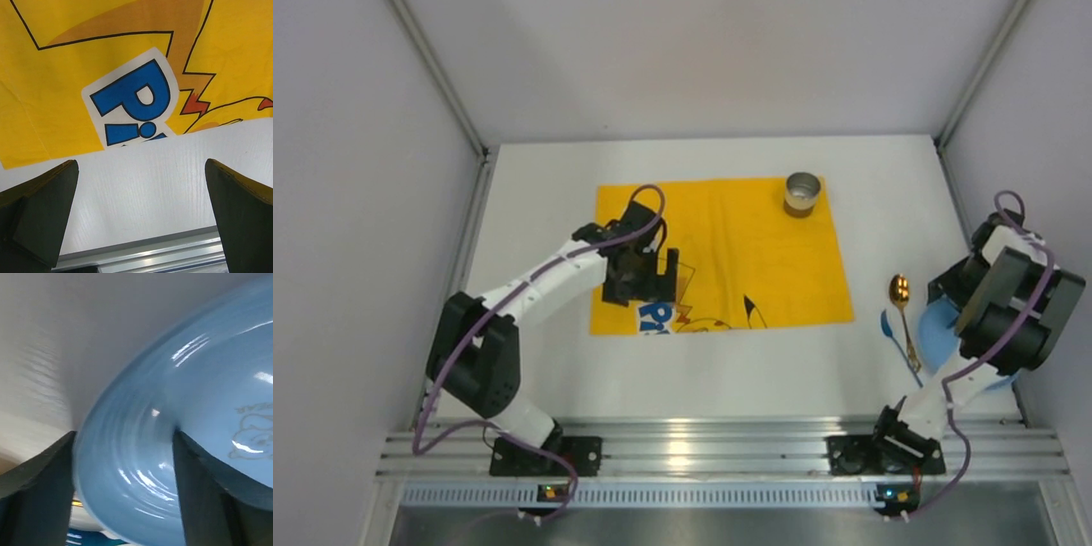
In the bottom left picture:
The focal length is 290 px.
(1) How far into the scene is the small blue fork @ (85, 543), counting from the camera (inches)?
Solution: Its depth is about 8.7 in.
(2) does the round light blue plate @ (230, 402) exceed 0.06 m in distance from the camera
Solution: Yes
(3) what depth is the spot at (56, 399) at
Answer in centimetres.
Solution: Its depth is about 13.7 cm.
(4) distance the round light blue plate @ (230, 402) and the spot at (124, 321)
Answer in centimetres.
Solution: I'd say 6.4 cm.
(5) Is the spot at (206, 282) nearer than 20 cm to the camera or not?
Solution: Yes
